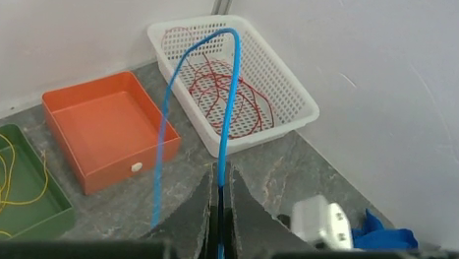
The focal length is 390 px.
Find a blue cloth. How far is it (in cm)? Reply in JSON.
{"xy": [372, 235], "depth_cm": 72.0}
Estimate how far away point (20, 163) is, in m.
0.654
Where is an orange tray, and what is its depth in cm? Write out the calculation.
Position in the image: (104, 121)
Edges: (61, 146), (156, 106)
Size in the image = sqrt((156 - 61)^2 + (146 - 106)^2) = 103 px
True size: about 19.2 cm
Depth = focal length * true size / size in the image = 390 * 19.2 / 103 = 72.7 cm
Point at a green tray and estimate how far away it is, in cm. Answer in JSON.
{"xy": [45, 223], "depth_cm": 54.5}
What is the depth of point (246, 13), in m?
0.932
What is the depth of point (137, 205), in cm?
67.2
